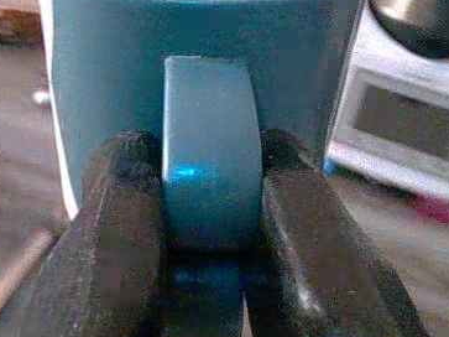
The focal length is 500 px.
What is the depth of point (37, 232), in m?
0.276
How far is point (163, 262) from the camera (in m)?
0.063
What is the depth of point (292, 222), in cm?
6.5
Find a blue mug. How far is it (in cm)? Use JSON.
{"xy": [199, 32], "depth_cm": 8.8}
